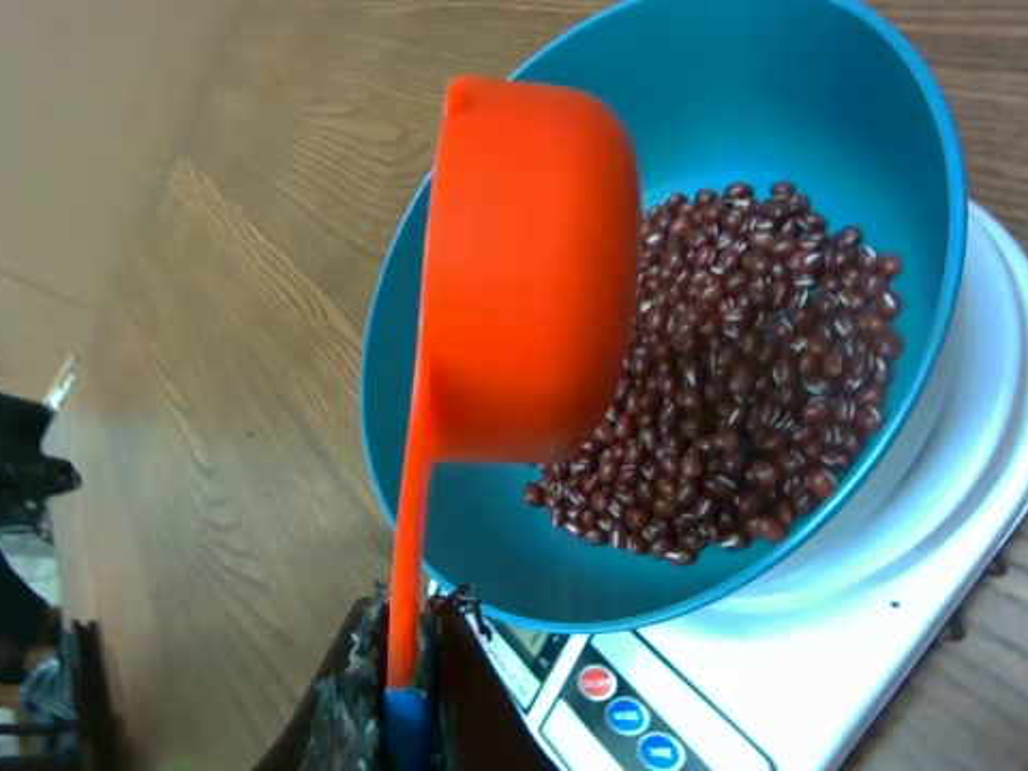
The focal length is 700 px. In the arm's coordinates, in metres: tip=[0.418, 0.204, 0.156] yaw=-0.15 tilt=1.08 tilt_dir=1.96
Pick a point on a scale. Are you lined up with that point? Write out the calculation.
Scale: at (752, 684)
Where the gripper would land if lowered straight down: (791, 670)
Error right in the image ≈ -0.012 m
Error up in the image ≈ -0.004 m
Image right, in the arm's axes = (cos(yaw), sin(yaw)) = (cos(-0.15), sin(-0.15)) = (0.989, -0.149)
Image up, in the arm's axes = (-sin(yaw), cos(yaw)) = (0.149, 0.989)
Move = error right × image right + error up × image up = -0.012 × (0.989, -0.149) + (-0.004) × (0.149, 0.989) = (-0.012, -0.002) m
New position = tip + move = (0.418, 0.204) + (-0.012, -0.002) = (0.406, 0.202) m
Distance to move = √((-0.012)² + (-0.002)²) = 0.012 m
Lined up (within 0.02 m)? 0.012 < 0.02, so yes
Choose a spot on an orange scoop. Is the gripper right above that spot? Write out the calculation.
Orange scoop: at (532, 228)
Where the gripper would land if lowered straight down: (791, 670)
Error right in the image ≈ 0.026 m, after correcting for the viewing angle (in raw pixels, the point is left of the landing spot)
Error up in the image ≈ 0.051 m
Image right, in the arm's axes = (cos(yaw), sin(yaw)) = (cos(-0.15), sin(-0.15)) = (0.989, -0.149)
Image up, in the arm's axes = (-sin(yaw), cos(yaw)) = (0.149, 0.989)
Move = error right × image right + error up × image up = 0.026 × (0.989, -0.149) + 0.051 × (0.149, 0.989) = (0.033, 0.047) m
New position = tip + move = (0.418, 0.204) + (0.033, 0.047) = (0.451, 0.251) m
Distance to move = √(0.033² + 0.047²) = 0.057 m
Lined up (within 0.02 m)? 0.057 ≥ 0.02, so no
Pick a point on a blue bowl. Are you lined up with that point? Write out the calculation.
Blue bowl: at (761, 88)
Where the gripper would land if lowered straight down: (791, 670)
Error right in the image ≈ 0.039 m, after correcting for the viewing angle (in raw pixels, the point is left of the landing spot)
Error up in the image ≈ 0.143 m
Image right, in the arm's axes = (cos(yaw), sin(yaw)) = (cos(-0.15), sin(-0.15)) = (0.989, -0.149)
Image up, in the arm's axes = (-sin(yaw), cos(yaw)) = (0.149, 0.989)
Move = error right × image right + error up × image up = 0.039 × (0.989, -0.149) + 0.143 × (0.149, 0.989) = (0.060, 0.136) m
New position = tip + move = (0.418, 0.204) + (0.060, 0.136) = (0.478, 0.340) m
Distance to move = √(0.060² + 0.136²) = 0.149 m
Lined up (within 0.02 m)? 0.149 ≥ 0.02, so no
